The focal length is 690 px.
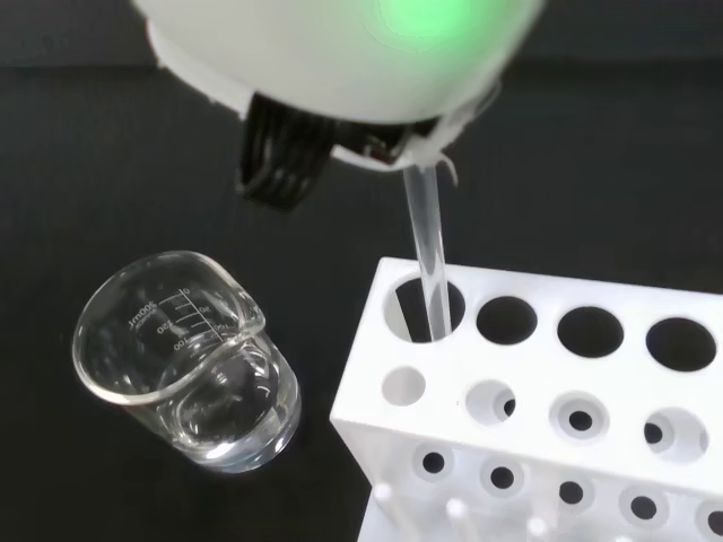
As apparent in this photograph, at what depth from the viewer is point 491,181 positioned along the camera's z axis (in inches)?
15.79

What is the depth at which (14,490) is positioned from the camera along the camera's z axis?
35.6cm

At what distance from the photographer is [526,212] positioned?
0.384 meters

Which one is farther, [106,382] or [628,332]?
[106,382]

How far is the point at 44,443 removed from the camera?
368 millimetres

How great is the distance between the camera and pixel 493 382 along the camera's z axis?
24.3 cm

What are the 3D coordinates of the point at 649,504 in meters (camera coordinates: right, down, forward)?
(0.118, 0.096, 0.288)

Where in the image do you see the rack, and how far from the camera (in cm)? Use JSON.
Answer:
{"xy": [542, 420], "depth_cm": 23.0}

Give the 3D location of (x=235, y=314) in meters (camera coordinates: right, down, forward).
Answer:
(-0.059, 0.019, 0.313)

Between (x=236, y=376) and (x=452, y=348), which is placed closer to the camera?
(x=452, y=348)

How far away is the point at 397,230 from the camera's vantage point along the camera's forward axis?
39.6 cm

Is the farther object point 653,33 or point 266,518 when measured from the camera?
point 653,33

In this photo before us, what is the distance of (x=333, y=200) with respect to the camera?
41.9 cm

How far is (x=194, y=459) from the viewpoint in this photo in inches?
12.37

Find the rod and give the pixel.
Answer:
(427, 250)

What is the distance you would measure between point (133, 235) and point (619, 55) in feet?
1.065

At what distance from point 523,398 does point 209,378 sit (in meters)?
0.116

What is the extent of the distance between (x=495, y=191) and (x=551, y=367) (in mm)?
176

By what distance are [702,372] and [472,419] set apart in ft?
0.248
